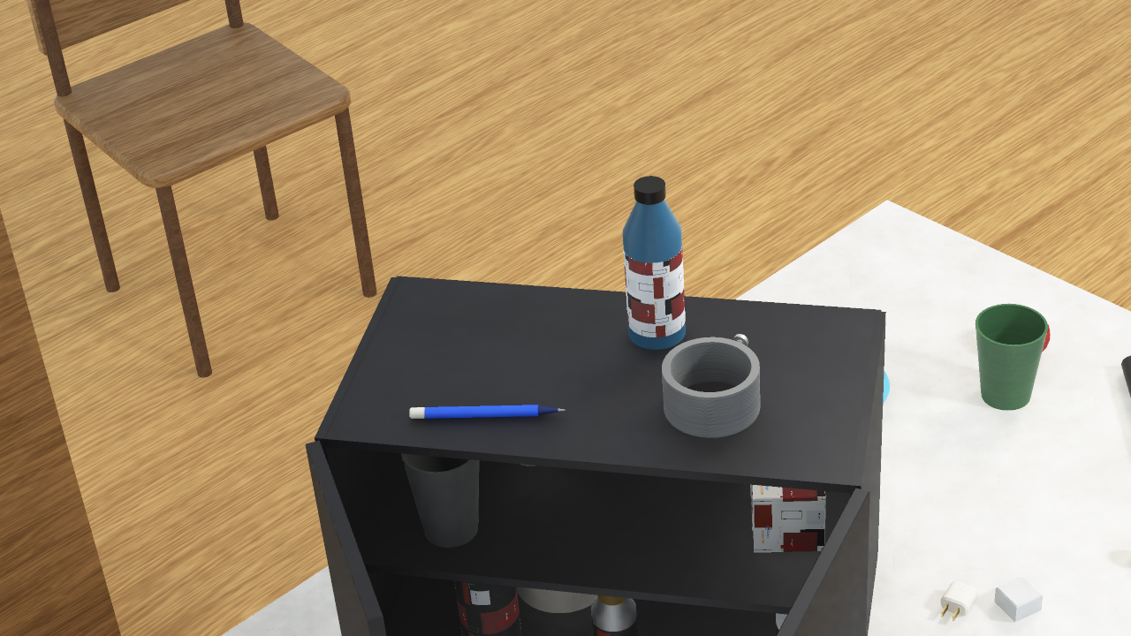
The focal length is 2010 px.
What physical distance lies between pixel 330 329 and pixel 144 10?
0.709 metres

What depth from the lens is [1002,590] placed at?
6.905ft

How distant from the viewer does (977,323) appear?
7.680ft

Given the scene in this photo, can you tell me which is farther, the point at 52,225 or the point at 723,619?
the point at 52,225

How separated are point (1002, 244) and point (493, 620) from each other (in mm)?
2217

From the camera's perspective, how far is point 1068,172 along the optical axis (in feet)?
13.777

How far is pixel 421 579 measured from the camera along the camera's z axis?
2.199 metres

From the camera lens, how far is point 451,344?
6.571ft

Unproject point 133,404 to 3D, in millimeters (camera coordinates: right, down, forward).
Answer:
(-814, 163, 3785)

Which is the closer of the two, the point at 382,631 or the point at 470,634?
the point at 382,631

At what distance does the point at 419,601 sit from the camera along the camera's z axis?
2170 mm

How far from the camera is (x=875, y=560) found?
7.028ft

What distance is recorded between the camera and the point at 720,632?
2.104 meters

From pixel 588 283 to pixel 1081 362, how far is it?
65.79 inches

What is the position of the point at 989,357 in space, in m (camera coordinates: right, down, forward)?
(0.492, 0.046, 2.332)

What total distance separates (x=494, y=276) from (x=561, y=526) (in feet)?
6.735

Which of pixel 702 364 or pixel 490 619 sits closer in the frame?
pixel 702 364
